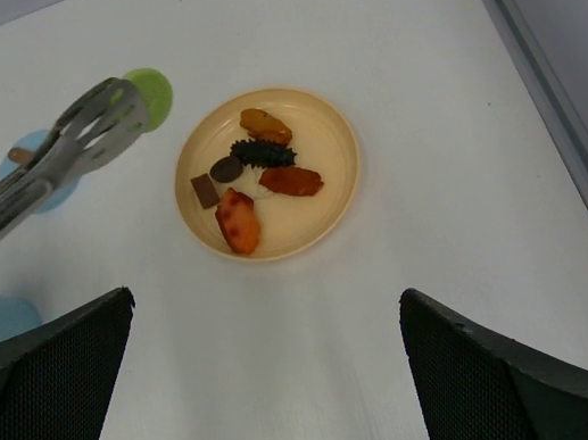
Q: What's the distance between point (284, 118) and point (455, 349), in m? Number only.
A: 0.430
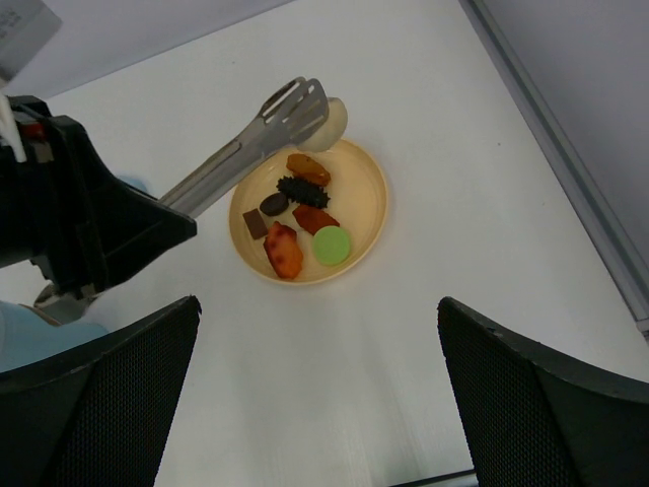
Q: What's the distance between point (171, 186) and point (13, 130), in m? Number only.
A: 0.404
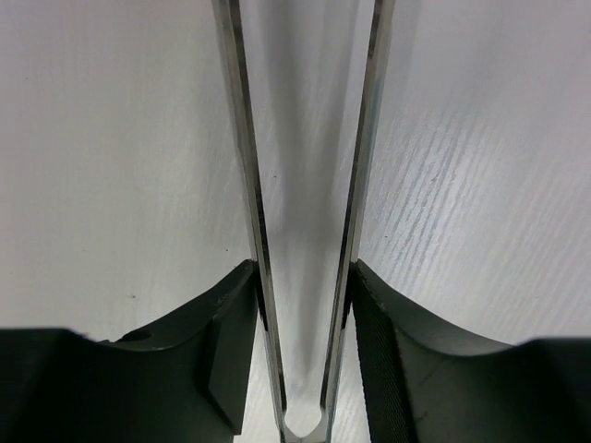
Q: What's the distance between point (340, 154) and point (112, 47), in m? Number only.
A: 0.092
